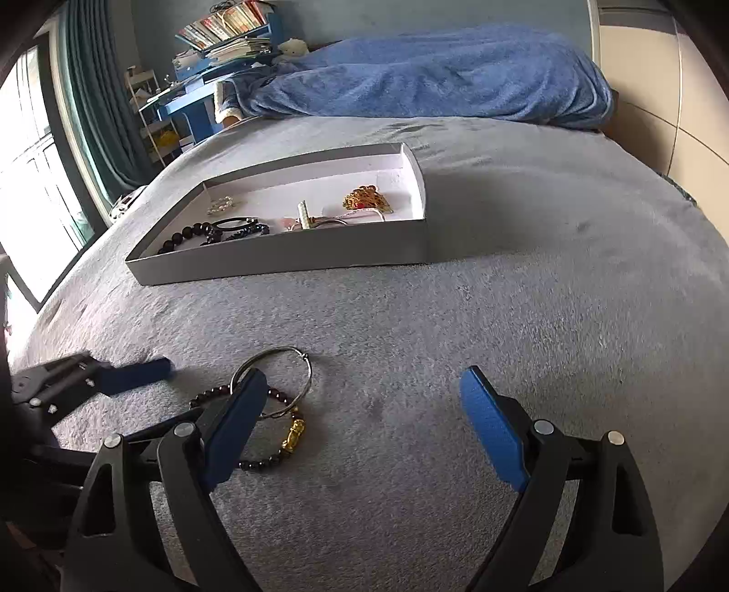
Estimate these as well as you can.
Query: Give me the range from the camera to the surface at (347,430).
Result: 4.8 in
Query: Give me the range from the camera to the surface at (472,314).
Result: 6.3 in
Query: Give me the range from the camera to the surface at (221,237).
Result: 10.5 in
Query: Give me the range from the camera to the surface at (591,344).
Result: 5.0 in
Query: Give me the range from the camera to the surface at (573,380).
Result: 4.6 in
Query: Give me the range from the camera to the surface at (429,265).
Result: 7.7 in
